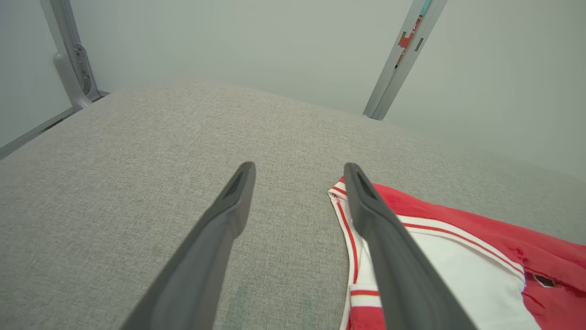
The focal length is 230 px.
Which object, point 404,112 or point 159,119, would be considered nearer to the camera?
point 159,119

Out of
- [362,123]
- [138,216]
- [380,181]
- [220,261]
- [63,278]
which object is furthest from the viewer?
[362,123]

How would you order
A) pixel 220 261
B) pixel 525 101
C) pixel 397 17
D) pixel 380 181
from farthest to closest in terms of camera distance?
pixel 525 101 → pixel 397 17 → pixel 380 181 → pixel 220 261

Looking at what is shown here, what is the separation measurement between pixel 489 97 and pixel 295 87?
0.603m

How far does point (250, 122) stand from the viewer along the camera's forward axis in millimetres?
325

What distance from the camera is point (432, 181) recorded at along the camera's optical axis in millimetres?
304

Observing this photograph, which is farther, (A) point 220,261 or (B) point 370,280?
(B) point 370,280

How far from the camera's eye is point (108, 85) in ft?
2.647

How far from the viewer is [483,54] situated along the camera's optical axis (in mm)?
601

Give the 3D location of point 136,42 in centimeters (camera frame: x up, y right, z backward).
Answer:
(36.8, -50.2, -69.7)

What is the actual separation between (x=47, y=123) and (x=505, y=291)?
104.5 centimetres

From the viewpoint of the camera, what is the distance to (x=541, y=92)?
0.634m

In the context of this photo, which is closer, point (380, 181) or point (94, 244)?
point (94, 244)

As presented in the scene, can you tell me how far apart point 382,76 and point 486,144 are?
1.503 feet

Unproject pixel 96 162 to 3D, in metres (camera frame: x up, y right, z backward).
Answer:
(-0.006, -0.202, -0.223)

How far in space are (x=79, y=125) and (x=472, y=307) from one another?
45.5cm

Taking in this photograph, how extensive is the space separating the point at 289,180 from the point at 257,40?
21.89 inches

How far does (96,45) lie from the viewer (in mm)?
718

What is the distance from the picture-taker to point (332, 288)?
0.581 ft

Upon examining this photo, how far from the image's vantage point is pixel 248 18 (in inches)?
24.50

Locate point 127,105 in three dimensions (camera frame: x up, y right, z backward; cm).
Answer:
(7.5, -23.8, -31.4)

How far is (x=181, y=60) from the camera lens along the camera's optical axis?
71.6 cm

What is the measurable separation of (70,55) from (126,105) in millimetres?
660
